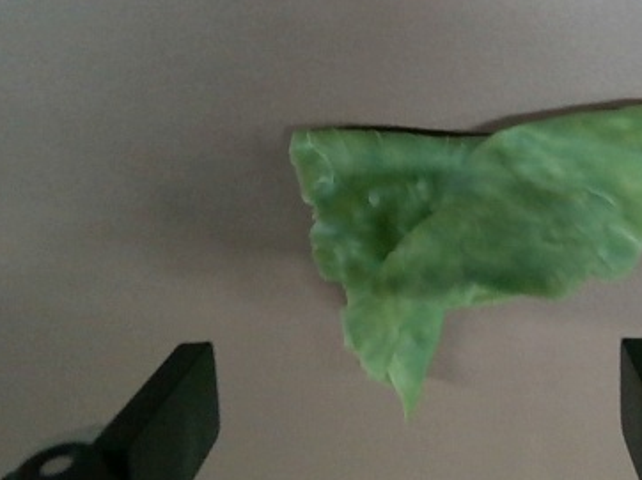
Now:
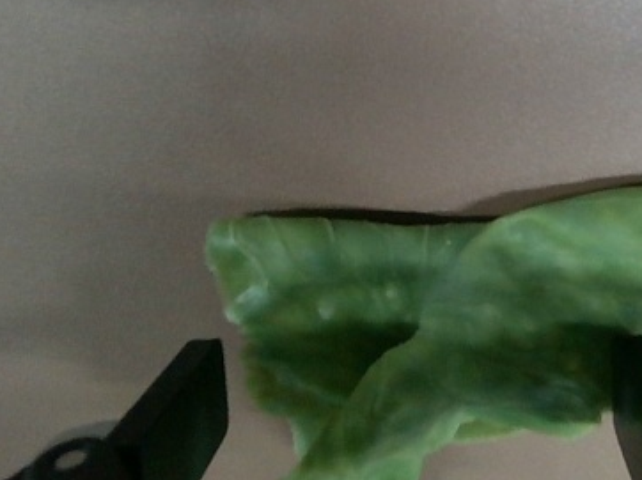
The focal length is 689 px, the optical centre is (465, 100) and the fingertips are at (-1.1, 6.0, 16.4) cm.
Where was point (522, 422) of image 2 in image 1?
[519, 289]
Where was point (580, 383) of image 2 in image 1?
[561, 258]
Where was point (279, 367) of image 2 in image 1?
[339, 239]
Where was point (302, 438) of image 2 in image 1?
[354, 294]
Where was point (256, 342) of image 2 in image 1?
[324, 220]
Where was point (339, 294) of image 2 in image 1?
[383, 187]
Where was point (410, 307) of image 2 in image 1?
[435, 197]
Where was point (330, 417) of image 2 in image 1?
[373, 281]
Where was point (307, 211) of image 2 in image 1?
[359, 126]
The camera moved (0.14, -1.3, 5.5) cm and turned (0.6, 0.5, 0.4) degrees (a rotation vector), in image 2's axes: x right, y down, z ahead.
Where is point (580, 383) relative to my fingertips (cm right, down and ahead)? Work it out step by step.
In image 1: (561, 258)
Lens distortion: small
With the camera's turn undone = (561, 258) rotated by (-0.6, -0.5, -0.4) degrees = (556, 265)
Shift in y = 265 - 383 = -118 px
Pixels from centre = 265 - 100 = 165 px
Depth = (focal length * move down - pixels from centre * move ahead) / shift = (689 * (-1.3) - 165 * 5.5) / (-118) = (-895.7 - 907.5) / (-118) = -1803.2 / (-118) = 15.3 cm
Right of the camera = (x - centre x) * depth / focal length = (580 - 465) * 15.3 / 689 = 2.6 cm
Down from the camera = (y - centre y) * depth / focal length = (383 - 100) * 15.3 / 689 = 6.3 cm
From the fingertips = (right, down, depth) - fingertips = (2.6, 6.3, 15.3) - (-1.1, 6.0, 16.4) = (3.7, 0.3, -1.1) cm
If I closed now, would that point be between the fingertips? maybe
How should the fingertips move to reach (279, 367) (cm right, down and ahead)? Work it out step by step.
In image 1: (339, 239)
Lens distortion: small
With the camera's turn undone = (339, 239) rotated by (-0.6, -0.5, -0.4) degrees = (333, 248)
Shift in y = 248 - 367 = -119 px
Pixels from centre = 248 - 100 = 148 px
Depth = (focal length * move down - pixels from centre * move ahead) / shift = (689 * (-1.3) - 148 * 5.5) / (-119) = (-895.7 - 814) / (-119) = -1709.7 / (-119) = 14.4 cm
Right of the camera = (x - centre x) * depth / focal length = (279 - 465) * 14.4 / 689 = -3.9 cm
Down from the camera = (y - centre y) * depth / focal length = (367 - 100) * 14.4 / 689 = 5.6 cm
From the fingertips = (right, down, depth) - fingertips = (-3.9, 5.6, 14.4) - (-1.1, 6.0, 16.4) = (-2.8, -0.4, -2.0) cm
If I closed now, would that point be between the fingertips? maybe
